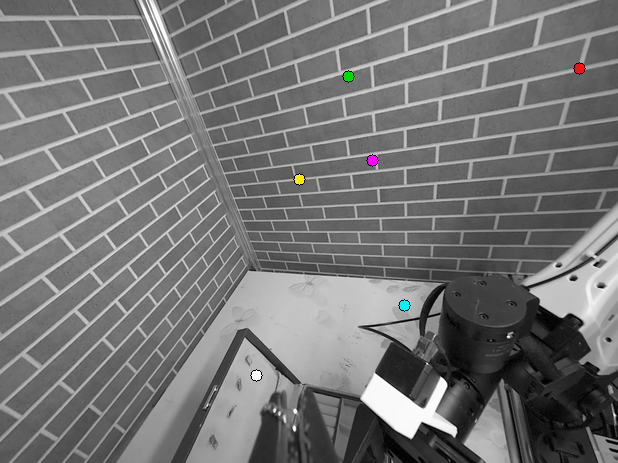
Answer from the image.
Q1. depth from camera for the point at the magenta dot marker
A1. 25in.

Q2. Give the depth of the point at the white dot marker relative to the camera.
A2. 17in.

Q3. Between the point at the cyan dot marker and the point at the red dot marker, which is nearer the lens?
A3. The point at the red dot marker.

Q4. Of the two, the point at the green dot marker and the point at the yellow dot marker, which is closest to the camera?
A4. The point at the green dot marker.

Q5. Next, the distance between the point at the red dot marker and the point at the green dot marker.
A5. 15in.

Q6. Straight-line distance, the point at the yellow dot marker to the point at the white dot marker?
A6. 19in.

